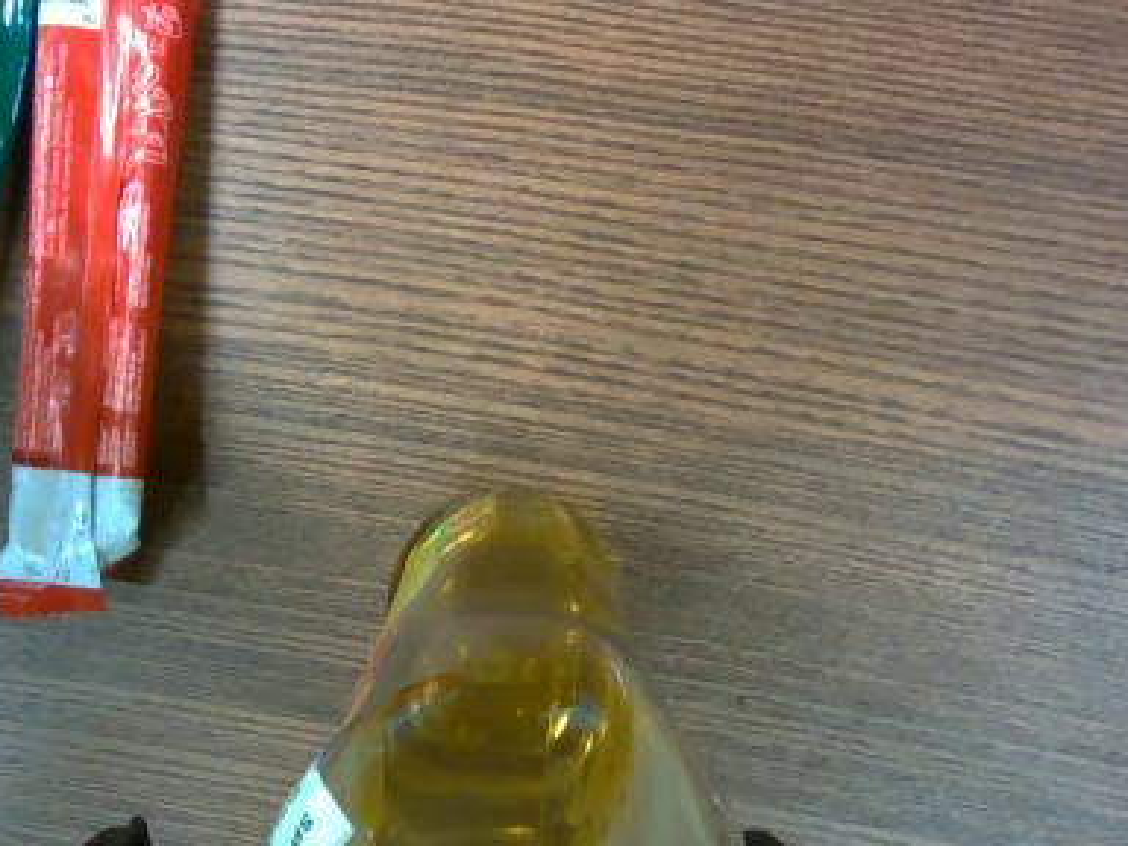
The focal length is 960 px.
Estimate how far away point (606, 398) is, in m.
0.19
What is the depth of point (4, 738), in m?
0.22
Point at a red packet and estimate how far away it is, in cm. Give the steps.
Pixel: (116, 42)
Edge pixels: (27, 301), (158, 314)
Apparent size = sqrt((158 - 27)**2 + (314 - 301)**2) = 132 px
Actual size ~ 2.6 cm
Depth = focal length * actual size / apparent size = 960 * 2.6 / 132 = 18.9 cm
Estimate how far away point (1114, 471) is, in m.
0.19
